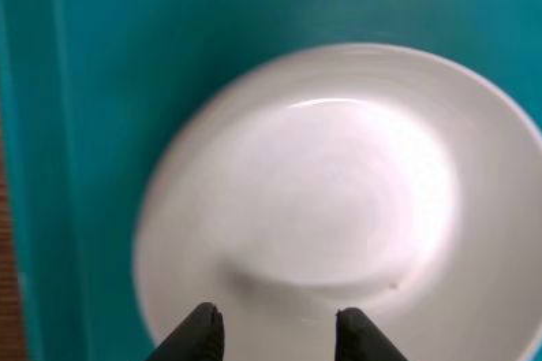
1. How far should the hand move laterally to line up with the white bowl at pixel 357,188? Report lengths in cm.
right by 2.7 centimeters
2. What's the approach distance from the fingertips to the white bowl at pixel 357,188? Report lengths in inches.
2.6 inches
